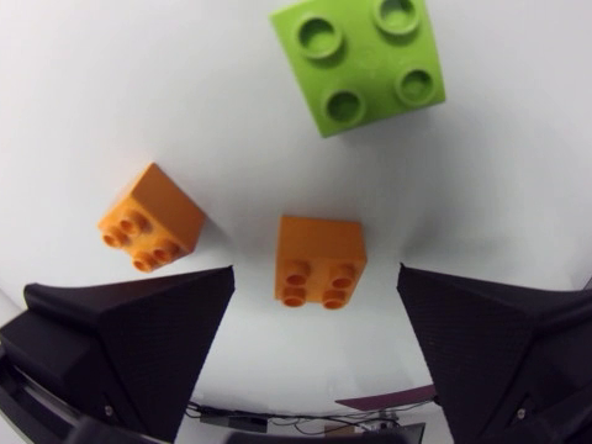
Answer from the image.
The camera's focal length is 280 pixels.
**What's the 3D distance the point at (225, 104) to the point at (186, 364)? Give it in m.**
Somewhere around 0.080 m.

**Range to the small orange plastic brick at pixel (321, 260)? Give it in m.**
It's about 0.093 m away.

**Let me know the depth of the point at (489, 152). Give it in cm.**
7.9 cm.

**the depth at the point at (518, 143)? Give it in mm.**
Estimated at 75 mm.

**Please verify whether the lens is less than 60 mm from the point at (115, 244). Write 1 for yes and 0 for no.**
0

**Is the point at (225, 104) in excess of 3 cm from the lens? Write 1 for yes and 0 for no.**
1

